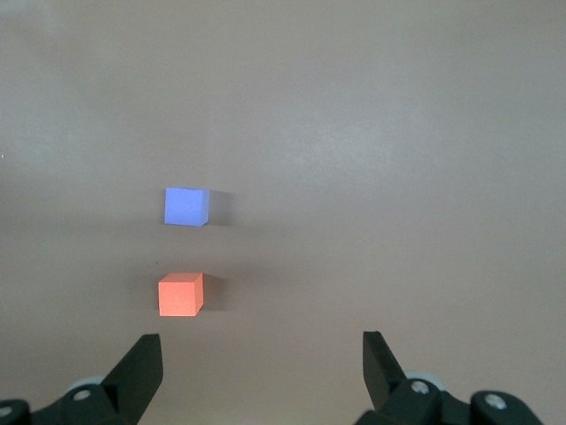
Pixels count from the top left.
> If the robot was trying to centre the orange block at x=180, y=294, did its aim overshoot to the left? Format: JSON
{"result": "no"}
> Would panning the wrist camera slightly right bring the orange block at x=180, y=294 nearer the image centre? Format: JSON
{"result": "no"}
